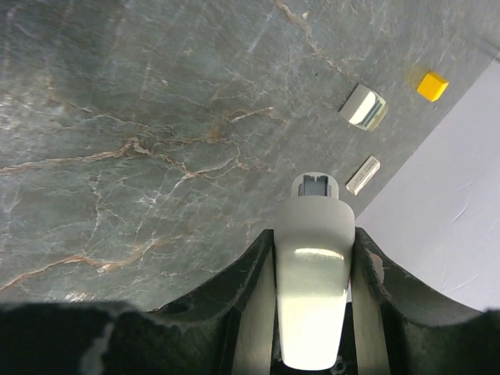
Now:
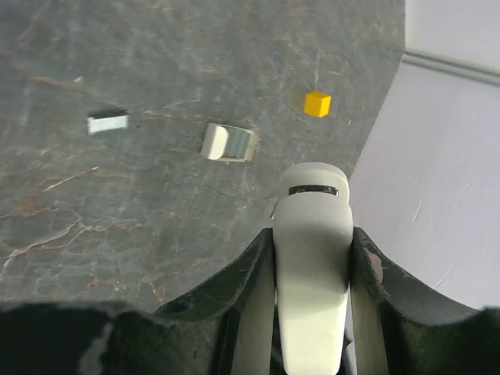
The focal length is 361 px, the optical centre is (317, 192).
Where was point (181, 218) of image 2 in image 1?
[296, 170]
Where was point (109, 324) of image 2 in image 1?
on the gripper
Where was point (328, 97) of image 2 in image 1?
[446, 83]
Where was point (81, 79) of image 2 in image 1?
[307, 15]
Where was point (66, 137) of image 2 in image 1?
[269, 72]
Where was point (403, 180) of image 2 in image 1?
[456, 178]
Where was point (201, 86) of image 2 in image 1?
[373, 46]
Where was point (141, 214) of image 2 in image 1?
[276, 160]
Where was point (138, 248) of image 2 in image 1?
[258, 191]
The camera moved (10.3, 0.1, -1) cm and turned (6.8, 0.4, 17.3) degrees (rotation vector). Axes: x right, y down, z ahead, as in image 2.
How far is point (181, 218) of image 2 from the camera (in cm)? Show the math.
In image 1: (296, 170)
Lens distortion: small
Corrected for the turn = (296, 170) rotated by (-6.8, -0.4, -17.3) degrees = (294, 220)
Disparity in x = 294 - 181 = 113 px
Pixels from centre = 294 - 317 = -23 px
Depth = (focal length * move right - pixels from centre * move ahead) / disparity = (361 * 10.3 - (-23) * (-1)) / 113 = (3718.3 - 23) / 113 = 3695.3 / 113 = 32.7 cm
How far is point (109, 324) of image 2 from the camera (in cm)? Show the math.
In image 1: it moves with the camera, so can't triangulate
Estimated depth: about 3.5 cm
